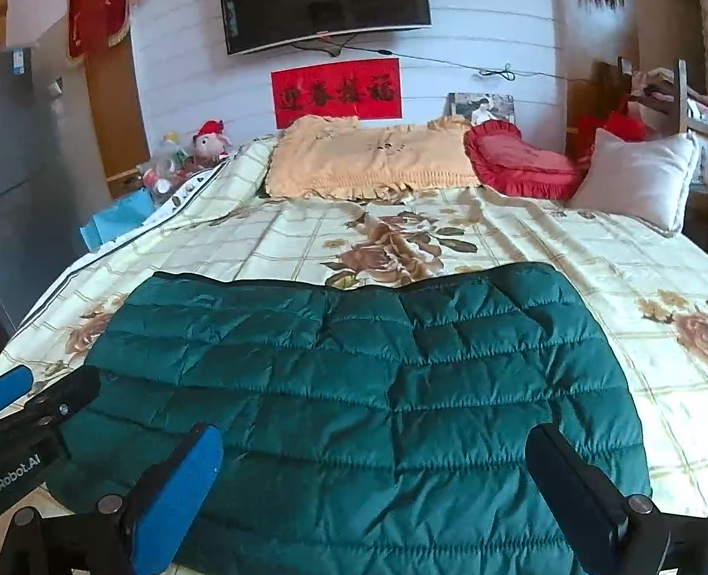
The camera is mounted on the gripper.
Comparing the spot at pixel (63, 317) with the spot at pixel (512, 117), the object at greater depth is the spot at pixel (512, 117).
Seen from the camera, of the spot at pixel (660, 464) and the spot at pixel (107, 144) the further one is the spot at pixel (107, 144).
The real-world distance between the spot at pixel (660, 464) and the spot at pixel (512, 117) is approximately 131.4cm.
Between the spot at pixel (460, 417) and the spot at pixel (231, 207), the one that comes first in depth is the spot at pixel (460, 417).
